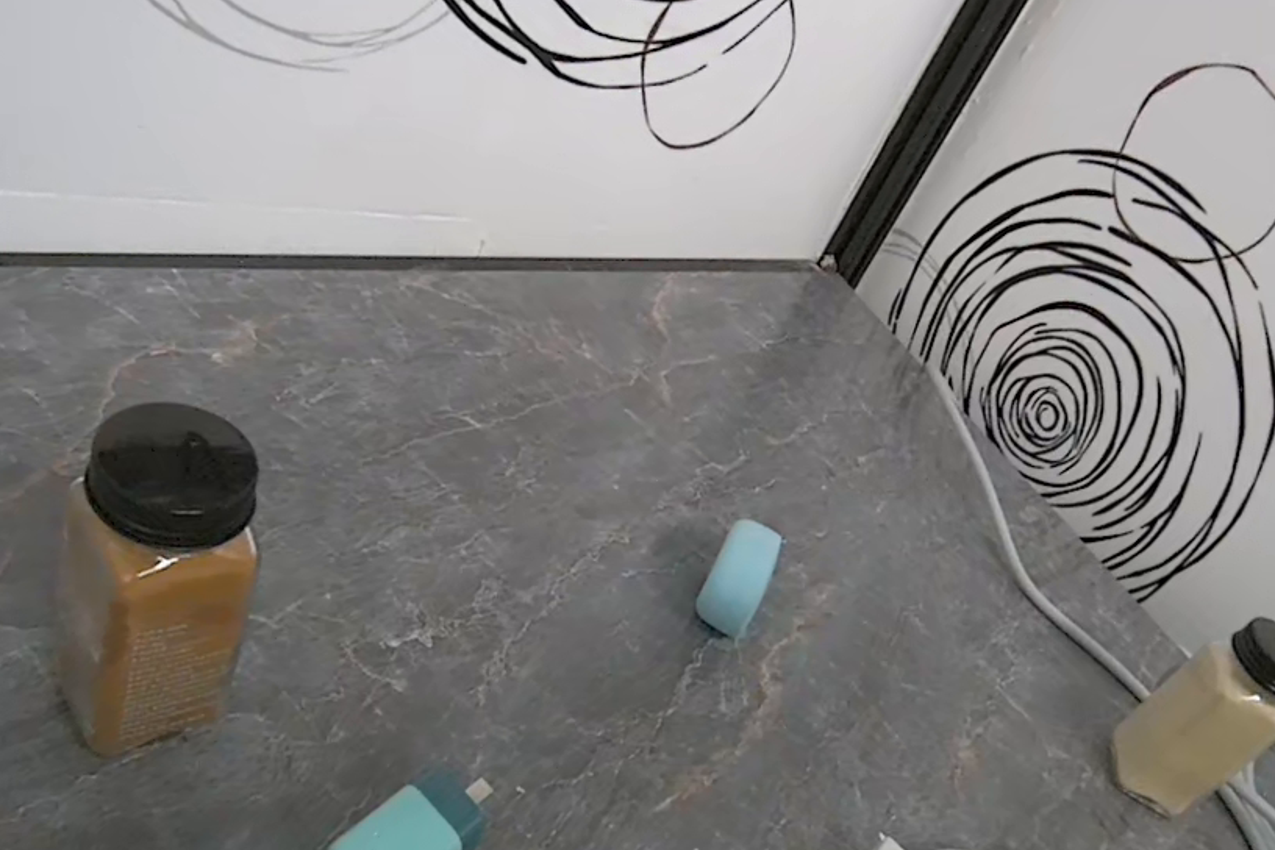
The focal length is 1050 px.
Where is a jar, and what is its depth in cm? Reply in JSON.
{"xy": [161, 558], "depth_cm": 29.1}
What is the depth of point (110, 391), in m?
0.436
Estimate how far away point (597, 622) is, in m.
0.475
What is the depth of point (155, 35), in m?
0.472
